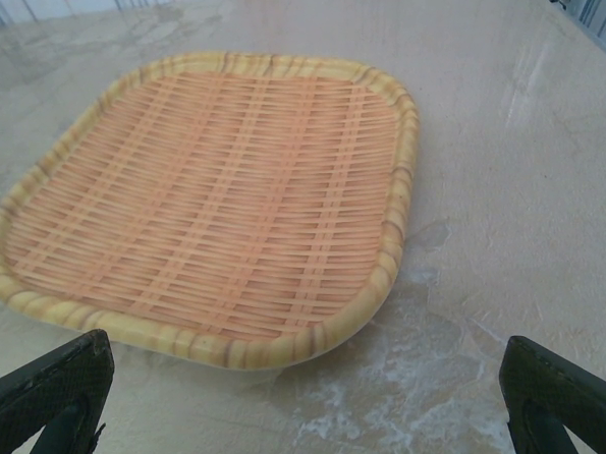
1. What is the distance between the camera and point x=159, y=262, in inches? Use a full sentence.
The camera is separated from point x=159, y=262 by 7.3in.
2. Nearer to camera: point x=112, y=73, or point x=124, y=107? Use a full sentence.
Of point x=112, y=73 and point x=124, y=107, the one in front from the camera's view is point x=124, y=107.
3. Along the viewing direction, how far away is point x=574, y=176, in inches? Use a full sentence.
Seen from the camera, point x=574, y=176 lies at a depth of 8.2in.
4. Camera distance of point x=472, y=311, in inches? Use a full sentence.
From where the picture was taken, point x=472, y=311 is about 6.7in away.
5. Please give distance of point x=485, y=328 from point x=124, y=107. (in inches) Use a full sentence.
The direct distance between point x=485, y=328 and point x=124, y=107 works out to 9.4in.
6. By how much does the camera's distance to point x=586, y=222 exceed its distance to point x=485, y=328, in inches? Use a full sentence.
Point x=586, y=222 sits deeper in the scene than point x=485, y=328, by 1.0in.
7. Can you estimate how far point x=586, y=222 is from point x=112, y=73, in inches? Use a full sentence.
Point x=112, y=73 and point x=586, y=222 sit about 13.3in from each other.
